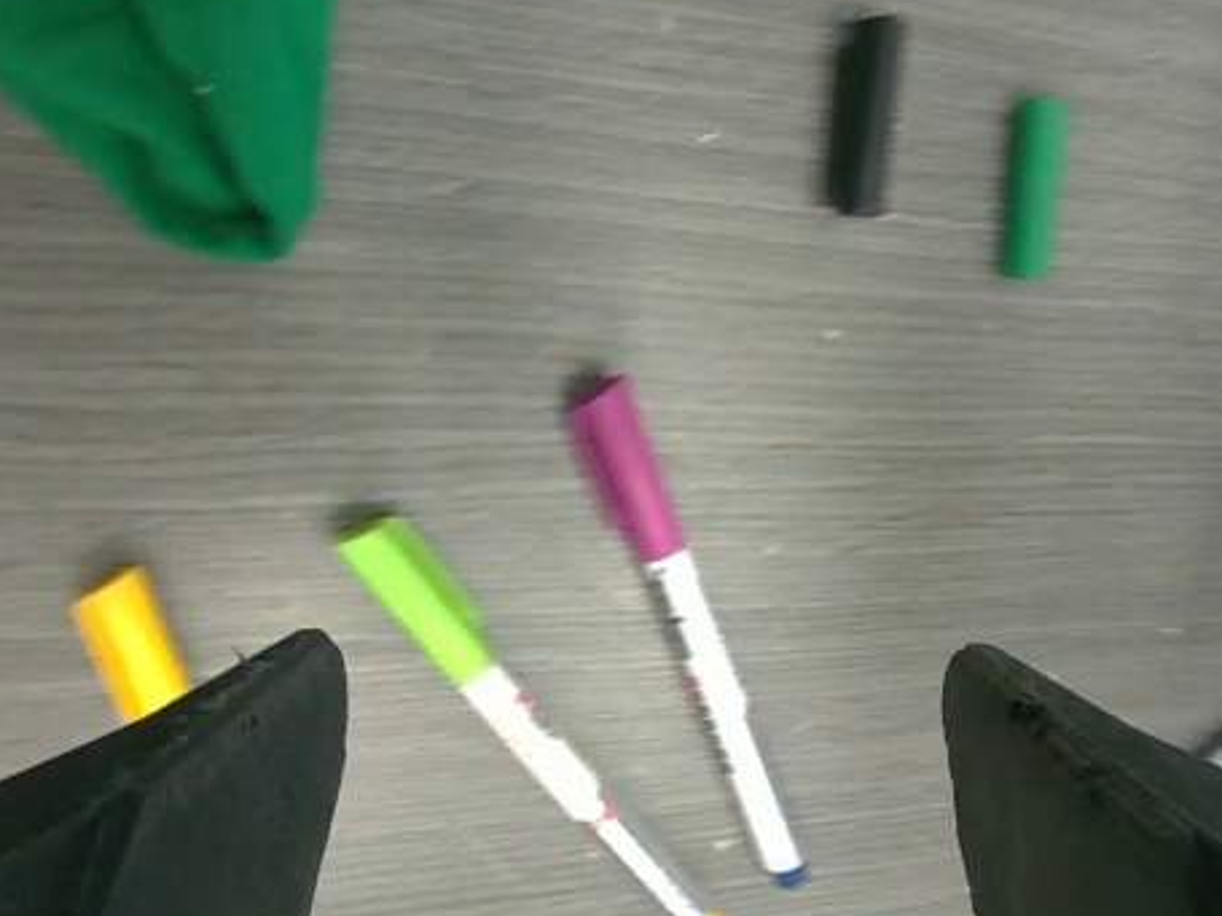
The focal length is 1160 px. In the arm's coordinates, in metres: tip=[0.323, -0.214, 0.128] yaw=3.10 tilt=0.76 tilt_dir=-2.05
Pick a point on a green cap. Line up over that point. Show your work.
Green cap: pixel (396, 562)
Where the gripper would land: (454, 517)
Offset right in the picture ≈ -0.015 m
Offset up in the picture ≈ -0.007 m
Picture right, in the arm's axes = (cos(yaw), sin(yaw)) = (cos(3.10), sin(3.10)) = (-0.999, 0.042)
Picture up, in the arm's axes = (-sin(yaw), cos(yaw)) = (-0.042, -0.999)
Move = offset right × picture right + offset up × picture up = -0.015 × (-0.999, 0.042) + (-0.007) × (-0.042, -0.999) = (0.015, 0.006) m
Goal = tip + move = (0.323, -0.214) + (0.015, 0.006) = (0.338, -0.208) m
Length of the move = √(0.015² + 0.006²) = 0.016 m
Already lined up (within 0.02 m)? 0.016 < 0.02, so yes
